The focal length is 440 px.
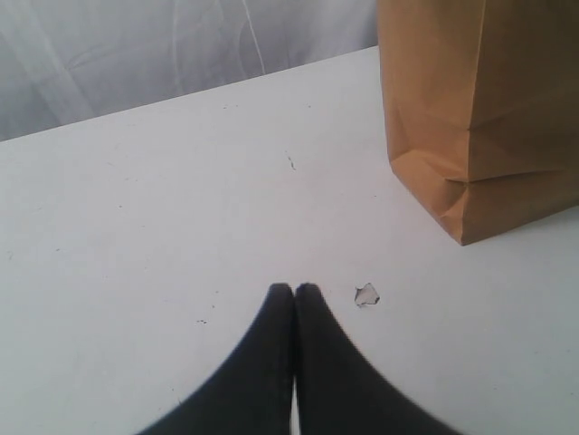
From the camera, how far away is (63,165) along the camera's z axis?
0.643 m

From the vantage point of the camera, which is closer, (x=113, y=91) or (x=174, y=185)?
(x=174, y=185)

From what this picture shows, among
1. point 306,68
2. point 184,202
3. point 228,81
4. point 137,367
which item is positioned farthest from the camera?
point 228,81

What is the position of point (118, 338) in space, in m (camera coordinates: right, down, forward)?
(-0.149, 0.124, 0.395)

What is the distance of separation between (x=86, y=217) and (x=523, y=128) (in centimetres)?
46.9

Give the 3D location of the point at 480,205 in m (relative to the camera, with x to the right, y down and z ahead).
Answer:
(0.161, 0.007, 0.373)

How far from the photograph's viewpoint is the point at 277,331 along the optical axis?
90mm

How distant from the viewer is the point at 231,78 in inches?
32.43

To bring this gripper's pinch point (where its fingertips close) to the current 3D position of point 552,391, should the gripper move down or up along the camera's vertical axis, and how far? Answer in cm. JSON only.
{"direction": "down", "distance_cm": 9.8}

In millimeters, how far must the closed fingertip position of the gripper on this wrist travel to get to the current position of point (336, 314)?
266

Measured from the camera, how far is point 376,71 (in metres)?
0.691

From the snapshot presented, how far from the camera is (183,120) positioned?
0.683 metres

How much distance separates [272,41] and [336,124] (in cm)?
28.7

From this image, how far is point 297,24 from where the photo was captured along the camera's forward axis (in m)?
0.789

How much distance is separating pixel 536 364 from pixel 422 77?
22.4 cm

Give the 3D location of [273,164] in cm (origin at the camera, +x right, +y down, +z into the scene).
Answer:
(-1.8, -4.0, 55.4)

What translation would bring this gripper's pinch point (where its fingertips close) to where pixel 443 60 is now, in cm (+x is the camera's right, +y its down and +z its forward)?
(10.6, -12.6, 19.0)

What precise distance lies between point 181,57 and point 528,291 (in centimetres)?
64.8

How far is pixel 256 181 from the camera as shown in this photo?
0.533 metres

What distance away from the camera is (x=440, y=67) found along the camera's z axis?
317 mm

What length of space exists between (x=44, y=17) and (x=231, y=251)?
513 mm

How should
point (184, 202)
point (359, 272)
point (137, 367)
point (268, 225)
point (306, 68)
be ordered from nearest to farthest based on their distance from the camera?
point (137, 367) → point (359, 272) → point (268, 225) → point (184, 202) → point (306, 68)

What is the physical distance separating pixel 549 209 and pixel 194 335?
0.336m

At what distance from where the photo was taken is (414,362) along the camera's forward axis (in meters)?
0.331

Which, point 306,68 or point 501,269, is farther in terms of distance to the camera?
point 306,68

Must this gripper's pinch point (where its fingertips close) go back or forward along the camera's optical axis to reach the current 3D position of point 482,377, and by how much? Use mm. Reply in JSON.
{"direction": "forward", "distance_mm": 196}
